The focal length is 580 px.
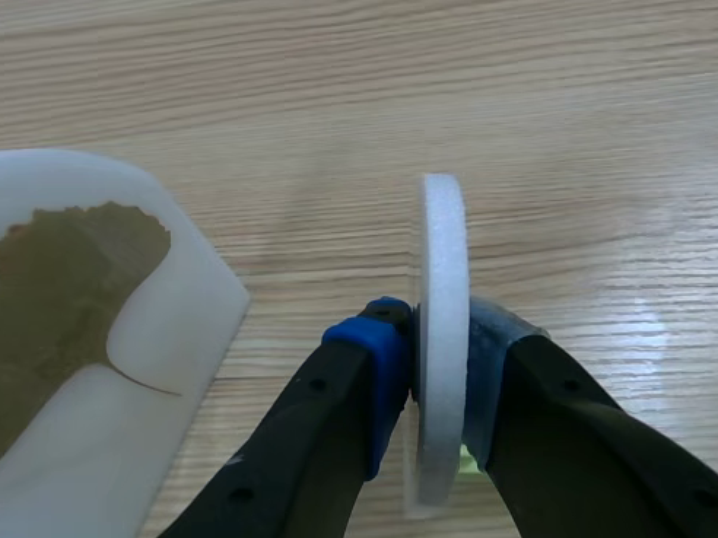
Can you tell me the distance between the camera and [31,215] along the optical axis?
114mm

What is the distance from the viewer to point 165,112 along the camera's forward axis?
0.251 meters

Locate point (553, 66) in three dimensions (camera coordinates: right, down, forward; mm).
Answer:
(75, -78, 220)

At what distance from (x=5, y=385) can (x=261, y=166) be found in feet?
0.430

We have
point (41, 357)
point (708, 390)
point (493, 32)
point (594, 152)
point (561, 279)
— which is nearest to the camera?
point (41, 357)

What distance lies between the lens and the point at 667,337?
0.529 feet

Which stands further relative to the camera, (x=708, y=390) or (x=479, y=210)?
(x=479, y=210)

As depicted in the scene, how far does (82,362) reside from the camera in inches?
5.18

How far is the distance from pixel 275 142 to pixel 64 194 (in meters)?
0.118

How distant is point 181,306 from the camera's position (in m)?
0.162

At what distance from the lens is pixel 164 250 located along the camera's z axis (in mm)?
150

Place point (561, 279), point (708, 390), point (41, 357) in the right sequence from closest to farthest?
1. point (41, 357)
2. point (708, 390)
3. point (561, 279)

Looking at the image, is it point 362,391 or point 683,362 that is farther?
point 683,362

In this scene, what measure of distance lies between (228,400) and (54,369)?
0.208 ft

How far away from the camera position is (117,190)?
0.436 ft

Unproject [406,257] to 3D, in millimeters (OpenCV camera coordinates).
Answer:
(16, -4, 192)

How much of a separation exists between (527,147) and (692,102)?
60mm

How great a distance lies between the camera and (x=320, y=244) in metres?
0.202

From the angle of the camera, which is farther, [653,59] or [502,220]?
[653,59]

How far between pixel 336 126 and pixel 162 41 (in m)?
0.108

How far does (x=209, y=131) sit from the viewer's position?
240 mm

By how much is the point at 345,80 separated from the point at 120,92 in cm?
10.4

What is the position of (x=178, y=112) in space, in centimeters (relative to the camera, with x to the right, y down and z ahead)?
(-7.6, -6.6, 24.9)
